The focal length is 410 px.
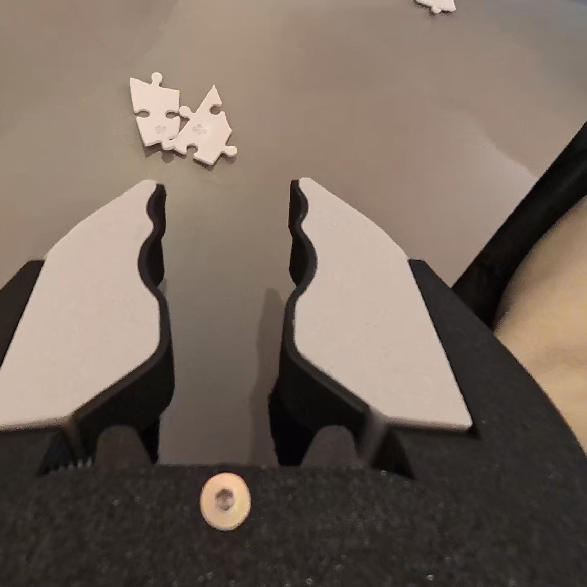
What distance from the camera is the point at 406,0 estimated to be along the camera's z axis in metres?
0.246

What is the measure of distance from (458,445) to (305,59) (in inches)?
8.35

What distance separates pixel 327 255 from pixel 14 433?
0.067m

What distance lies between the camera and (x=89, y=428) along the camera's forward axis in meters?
0.064

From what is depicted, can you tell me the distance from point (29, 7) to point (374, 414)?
0.798 feet

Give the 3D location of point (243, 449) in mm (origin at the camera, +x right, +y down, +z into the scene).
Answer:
(-21, 57, 170)

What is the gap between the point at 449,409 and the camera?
0.236ft

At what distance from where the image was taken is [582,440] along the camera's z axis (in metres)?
0.233

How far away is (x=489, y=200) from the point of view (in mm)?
229

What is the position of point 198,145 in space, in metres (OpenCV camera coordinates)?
(-0.046, -0.072, 0.184)

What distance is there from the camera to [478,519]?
0.201 ft

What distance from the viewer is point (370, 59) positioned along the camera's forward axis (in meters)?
0.227

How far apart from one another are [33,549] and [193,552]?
0.058 ft

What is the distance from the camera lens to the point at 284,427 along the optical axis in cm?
17.6

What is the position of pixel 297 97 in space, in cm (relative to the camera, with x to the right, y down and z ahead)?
(0.2, -10.6, 20.8)

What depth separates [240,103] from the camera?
0.198 metres

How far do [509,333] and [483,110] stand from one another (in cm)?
12.8
